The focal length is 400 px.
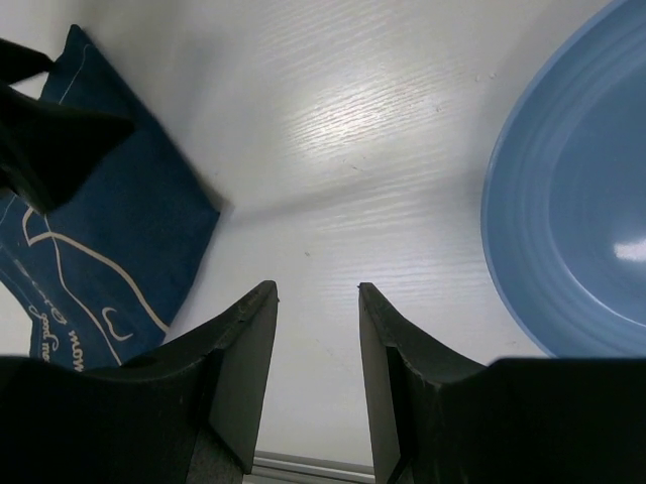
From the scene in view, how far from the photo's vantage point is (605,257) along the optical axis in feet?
0.646

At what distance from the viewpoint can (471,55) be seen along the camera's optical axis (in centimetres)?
18.9

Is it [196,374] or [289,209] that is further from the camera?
[289,209]

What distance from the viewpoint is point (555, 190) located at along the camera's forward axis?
193 millimetres

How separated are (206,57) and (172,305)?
0.198 m

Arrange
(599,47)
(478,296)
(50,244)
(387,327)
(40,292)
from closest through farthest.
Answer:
1. (387,327)
2. (599,47)
3. (478,296)
4. (50,244)
5. (40,292)

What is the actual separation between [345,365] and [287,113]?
18.5 cm

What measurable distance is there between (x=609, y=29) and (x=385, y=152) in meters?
0.111

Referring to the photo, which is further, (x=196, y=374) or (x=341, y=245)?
(x=341, y=245)

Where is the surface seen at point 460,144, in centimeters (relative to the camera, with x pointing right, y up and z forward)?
(6.7, 4.9, 20.6)

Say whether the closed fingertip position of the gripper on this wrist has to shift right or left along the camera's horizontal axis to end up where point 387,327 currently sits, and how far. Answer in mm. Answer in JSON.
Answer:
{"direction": "right", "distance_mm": 19}

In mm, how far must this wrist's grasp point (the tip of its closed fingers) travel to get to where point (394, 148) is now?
109

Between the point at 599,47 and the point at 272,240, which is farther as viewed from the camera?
the point at 272,240

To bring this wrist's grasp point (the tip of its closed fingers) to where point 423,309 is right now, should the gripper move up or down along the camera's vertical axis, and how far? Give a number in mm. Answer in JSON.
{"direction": "down", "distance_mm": 25}

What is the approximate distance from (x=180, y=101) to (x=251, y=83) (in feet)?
0.200

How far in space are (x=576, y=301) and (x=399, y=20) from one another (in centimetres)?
17.2

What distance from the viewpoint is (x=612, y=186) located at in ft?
0.602

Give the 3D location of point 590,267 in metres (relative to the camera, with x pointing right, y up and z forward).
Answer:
(0.133, -0.015, 0.201)

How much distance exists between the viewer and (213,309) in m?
0.334

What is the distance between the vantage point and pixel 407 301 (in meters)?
0.255

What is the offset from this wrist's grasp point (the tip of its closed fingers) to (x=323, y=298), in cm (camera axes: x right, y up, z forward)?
(0.0, -2.3, 13.3)

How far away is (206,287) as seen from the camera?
0.327 m

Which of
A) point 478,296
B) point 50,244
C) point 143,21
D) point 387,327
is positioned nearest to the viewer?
point 387,327

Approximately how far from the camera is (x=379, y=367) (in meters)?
0.084

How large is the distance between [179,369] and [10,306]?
573 millimetres

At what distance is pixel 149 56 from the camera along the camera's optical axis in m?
0.266

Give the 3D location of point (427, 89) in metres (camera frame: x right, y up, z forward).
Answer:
(0.049, 0.077, 0.203)
